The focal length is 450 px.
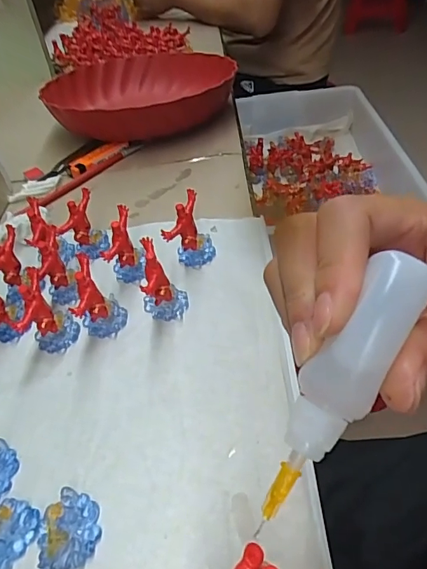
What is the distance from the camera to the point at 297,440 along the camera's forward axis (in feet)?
0.449

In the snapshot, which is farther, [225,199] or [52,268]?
[225,199]

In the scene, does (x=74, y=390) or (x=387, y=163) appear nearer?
(x=74, y=390)

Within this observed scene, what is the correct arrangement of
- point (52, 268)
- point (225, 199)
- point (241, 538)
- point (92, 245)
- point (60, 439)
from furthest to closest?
1. point (225, 199)
2. point (92, 245)
3. point (52, 268)
4. point (60, 439)
5. point (241, 538)

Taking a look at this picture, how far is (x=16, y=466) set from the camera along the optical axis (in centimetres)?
25.8

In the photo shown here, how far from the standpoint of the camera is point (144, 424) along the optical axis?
10.51 inches

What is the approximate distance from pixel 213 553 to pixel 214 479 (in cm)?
3.4

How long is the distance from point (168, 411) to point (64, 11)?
43.48 inches

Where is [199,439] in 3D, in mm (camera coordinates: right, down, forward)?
(-8, 88, 256)

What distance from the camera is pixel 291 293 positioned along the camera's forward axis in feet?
0.494

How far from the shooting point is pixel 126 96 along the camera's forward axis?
0.661 meters

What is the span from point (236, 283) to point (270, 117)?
0.725m

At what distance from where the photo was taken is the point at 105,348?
1.039 ft

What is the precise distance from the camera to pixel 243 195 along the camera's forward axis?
1.438 feet

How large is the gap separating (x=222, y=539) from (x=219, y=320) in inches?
5.49

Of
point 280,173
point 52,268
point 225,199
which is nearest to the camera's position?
point 52,268

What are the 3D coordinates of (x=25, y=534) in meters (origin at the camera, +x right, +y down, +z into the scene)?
(-0.095, 0.126, 0.228)

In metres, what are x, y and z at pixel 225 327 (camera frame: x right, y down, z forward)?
(0.009, 0.030, 0.312)

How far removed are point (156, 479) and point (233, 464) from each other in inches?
1.66

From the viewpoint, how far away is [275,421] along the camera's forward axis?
0.843ft

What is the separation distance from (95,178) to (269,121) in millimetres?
592

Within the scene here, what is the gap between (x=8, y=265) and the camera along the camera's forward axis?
1.144ft

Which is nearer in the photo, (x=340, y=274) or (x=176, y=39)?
(x=340, y=274)
